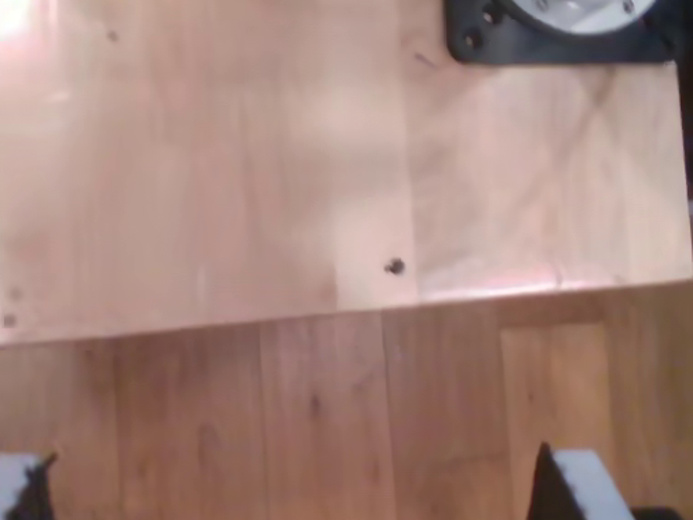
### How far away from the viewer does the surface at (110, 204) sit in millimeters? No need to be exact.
373 mm

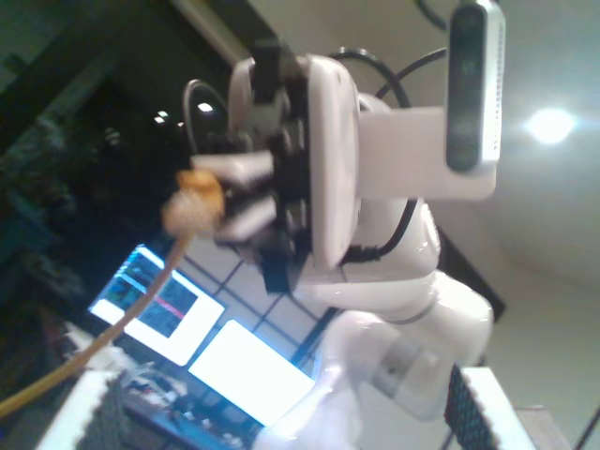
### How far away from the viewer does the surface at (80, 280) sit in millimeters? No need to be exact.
2308 mm

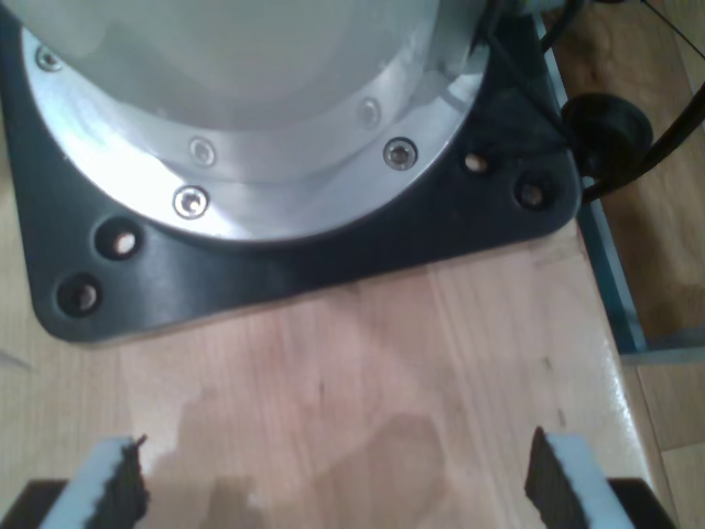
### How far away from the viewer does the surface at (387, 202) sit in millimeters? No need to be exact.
170 mm

